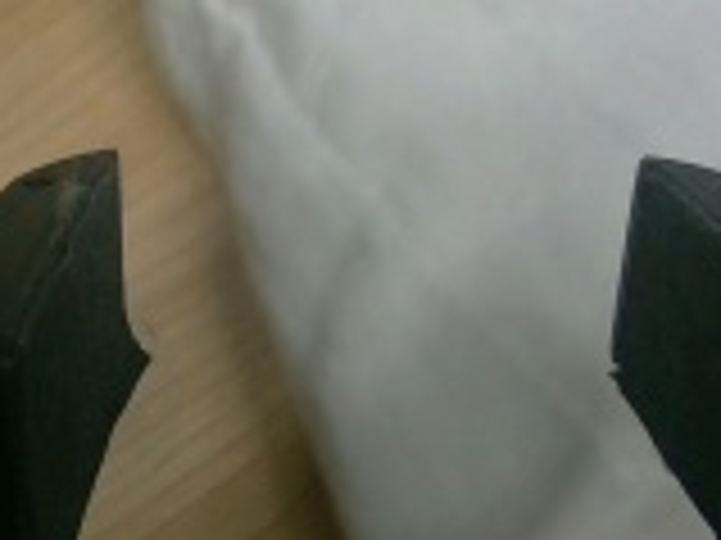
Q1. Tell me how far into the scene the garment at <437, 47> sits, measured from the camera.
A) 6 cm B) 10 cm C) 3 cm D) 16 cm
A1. D

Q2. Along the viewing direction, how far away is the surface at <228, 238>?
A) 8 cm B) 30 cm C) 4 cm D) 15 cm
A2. D

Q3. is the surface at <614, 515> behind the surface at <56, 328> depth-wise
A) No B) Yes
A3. B

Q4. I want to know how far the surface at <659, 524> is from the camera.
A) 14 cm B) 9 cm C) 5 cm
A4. A

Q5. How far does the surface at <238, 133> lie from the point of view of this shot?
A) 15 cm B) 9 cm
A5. A

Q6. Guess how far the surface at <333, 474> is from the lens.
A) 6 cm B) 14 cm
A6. B

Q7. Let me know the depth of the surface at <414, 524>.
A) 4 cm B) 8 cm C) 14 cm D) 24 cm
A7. C

